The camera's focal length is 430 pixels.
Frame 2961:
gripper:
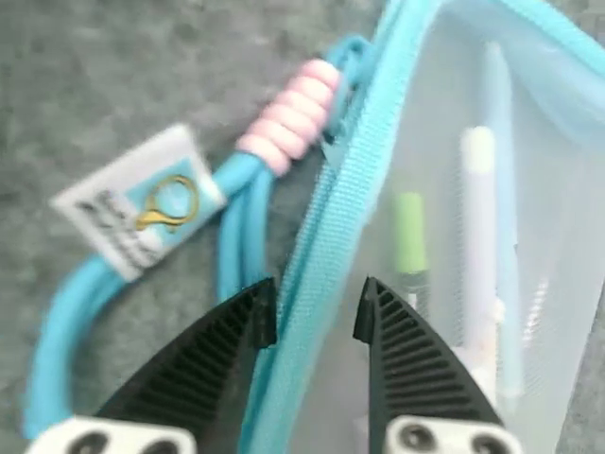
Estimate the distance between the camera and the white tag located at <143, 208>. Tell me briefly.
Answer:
About 3.8 in.
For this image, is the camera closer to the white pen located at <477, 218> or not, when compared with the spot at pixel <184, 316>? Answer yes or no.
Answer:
no
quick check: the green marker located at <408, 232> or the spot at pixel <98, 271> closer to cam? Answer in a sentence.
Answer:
The spot at pixel <98, 271> is in front.
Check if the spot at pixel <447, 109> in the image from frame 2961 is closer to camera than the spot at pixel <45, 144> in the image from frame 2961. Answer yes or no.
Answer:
no
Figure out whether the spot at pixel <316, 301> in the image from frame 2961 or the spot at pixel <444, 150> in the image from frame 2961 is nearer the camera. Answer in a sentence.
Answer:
That would be the spot at pixel <316, 301> in the image from frame 2961.
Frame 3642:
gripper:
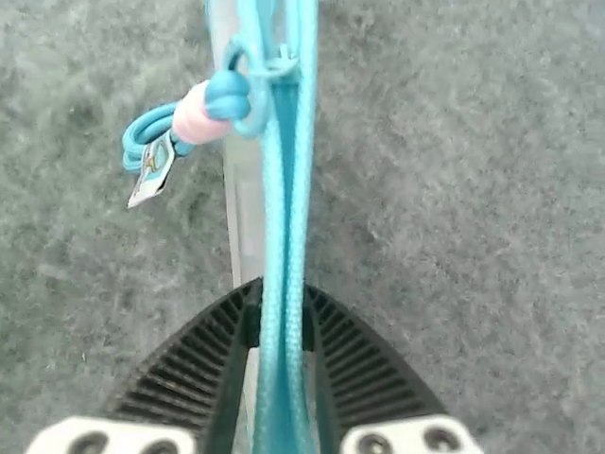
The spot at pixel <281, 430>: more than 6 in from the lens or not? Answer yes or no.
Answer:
no
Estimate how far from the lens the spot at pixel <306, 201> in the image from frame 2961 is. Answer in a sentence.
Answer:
The spot at pixel <306, 201> in the image from frame 2961 sits about 5.0 in away.
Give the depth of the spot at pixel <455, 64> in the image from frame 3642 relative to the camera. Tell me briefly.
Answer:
9.6 in or so.
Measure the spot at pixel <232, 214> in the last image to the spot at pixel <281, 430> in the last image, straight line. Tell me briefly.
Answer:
Approximately 4.7 in.
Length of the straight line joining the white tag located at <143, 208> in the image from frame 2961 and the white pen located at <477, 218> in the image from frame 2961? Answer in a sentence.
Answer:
It's about 4.9 in.
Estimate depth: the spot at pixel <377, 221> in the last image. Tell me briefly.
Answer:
Approximately 8.9 in.
